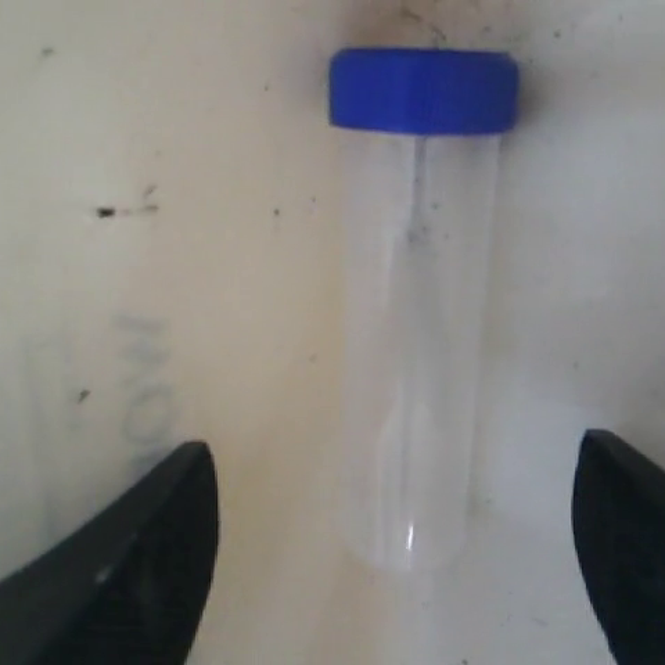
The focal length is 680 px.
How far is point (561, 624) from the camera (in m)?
0.14
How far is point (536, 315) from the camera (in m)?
0.13
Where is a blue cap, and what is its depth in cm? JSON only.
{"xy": [402, 90], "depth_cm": 10.0}
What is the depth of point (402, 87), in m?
0.10
